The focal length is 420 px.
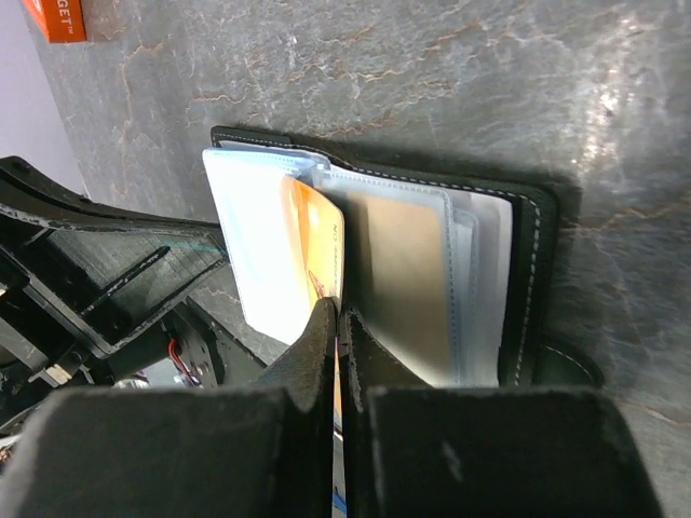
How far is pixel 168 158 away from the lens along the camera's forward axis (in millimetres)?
267

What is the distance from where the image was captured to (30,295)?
188mm

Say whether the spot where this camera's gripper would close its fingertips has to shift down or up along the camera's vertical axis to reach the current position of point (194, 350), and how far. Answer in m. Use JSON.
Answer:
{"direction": "down", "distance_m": 0.057}

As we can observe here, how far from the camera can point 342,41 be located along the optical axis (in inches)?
4.92

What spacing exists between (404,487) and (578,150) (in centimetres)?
8.3

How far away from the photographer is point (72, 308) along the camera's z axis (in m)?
0.193

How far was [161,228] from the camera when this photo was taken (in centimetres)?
20.1

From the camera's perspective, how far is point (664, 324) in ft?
0.287

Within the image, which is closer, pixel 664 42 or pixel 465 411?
pixel 465 411

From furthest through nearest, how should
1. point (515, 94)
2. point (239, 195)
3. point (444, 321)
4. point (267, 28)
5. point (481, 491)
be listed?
point (239, 195)
point (267, 28)
point (444, 321)
point (515, 94)
point (481, 491)

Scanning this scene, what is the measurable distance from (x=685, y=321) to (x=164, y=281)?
0.201 metres

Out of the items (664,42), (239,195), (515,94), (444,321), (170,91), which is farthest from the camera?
(170,91)

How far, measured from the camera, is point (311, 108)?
147 millimetres

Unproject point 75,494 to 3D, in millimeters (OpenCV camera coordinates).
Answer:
(-19, 16, 29)

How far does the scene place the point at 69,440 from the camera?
31 mm

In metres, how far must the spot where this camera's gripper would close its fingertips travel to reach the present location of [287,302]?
0.045

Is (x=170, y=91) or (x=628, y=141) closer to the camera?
(x=628, y=141)

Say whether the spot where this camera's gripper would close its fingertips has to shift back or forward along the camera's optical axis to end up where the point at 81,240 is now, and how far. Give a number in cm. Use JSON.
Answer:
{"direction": "forward", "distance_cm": 4.6}

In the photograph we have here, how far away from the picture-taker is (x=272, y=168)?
0.155m

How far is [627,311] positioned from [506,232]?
3.1 centimetres

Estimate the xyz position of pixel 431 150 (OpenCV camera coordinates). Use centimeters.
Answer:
(2.4, -3.0, 11.5)

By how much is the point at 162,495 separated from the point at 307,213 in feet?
0.411

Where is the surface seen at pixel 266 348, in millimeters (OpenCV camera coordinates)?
(-47, 53, 259)

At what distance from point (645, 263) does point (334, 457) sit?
7.4 centimetres

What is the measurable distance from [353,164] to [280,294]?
8.0 centimetres

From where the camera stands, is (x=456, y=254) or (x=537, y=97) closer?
(x=537, y=97)

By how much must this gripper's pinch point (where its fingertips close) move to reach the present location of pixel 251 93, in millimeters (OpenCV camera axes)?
(-36, -86, 22)
